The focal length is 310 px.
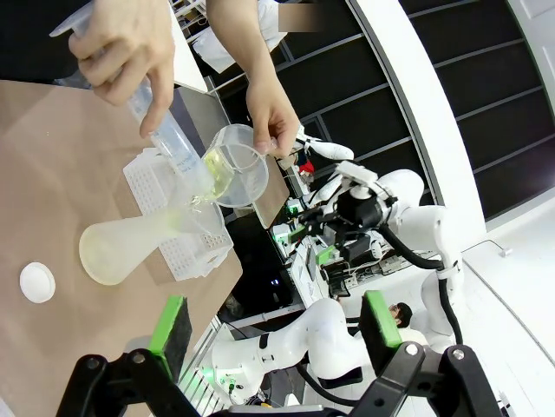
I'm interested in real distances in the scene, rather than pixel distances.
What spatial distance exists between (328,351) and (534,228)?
4.88 meters

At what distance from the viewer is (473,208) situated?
164.98 inches

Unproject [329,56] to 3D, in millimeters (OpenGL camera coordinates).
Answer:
(780, 2263, -4059)

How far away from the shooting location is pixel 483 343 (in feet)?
8.32

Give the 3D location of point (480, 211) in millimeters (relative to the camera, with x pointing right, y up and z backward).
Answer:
(3215, 46, -4186)

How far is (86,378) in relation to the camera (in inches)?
3.20

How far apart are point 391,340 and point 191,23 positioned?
405.6 cm

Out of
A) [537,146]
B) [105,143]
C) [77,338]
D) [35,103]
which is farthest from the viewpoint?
[537,146]

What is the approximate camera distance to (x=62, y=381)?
0.29 m

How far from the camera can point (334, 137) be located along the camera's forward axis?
172.80 inches

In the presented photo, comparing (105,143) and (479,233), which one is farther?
(479,233)

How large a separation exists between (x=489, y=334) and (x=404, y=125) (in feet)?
9.91

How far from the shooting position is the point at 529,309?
99.60 inches

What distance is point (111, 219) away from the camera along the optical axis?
1.698ft

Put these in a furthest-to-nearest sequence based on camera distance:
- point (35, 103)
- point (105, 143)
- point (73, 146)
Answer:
point (105, 143) > point (73, 146) > point (35, 103)

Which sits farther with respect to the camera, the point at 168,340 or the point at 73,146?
the point at 73,146

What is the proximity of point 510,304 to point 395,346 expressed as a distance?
152.64 inches

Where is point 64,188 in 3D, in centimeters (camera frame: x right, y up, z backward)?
(-34.1, 4.1, -42.8)

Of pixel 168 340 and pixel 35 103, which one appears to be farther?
pixel 35 103

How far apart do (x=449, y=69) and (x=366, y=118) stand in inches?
59.46

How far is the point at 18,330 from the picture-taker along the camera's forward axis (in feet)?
0.87

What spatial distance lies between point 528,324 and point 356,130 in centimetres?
339.5

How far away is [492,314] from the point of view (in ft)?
9.19
